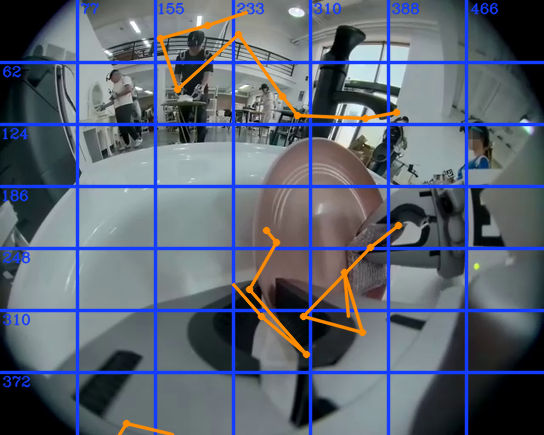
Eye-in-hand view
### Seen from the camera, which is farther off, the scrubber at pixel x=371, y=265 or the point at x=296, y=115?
point at x=296, y=115

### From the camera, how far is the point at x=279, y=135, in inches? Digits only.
87.4

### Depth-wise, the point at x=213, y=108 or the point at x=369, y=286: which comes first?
point at x=369, y=286

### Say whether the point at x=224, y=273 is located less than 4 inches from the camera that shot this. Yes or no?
no

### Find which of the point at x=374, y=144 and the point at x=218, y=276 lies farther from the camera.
point at x=374, y=144

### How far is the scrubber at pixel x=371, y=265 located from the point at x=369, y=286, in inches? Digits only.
1.3

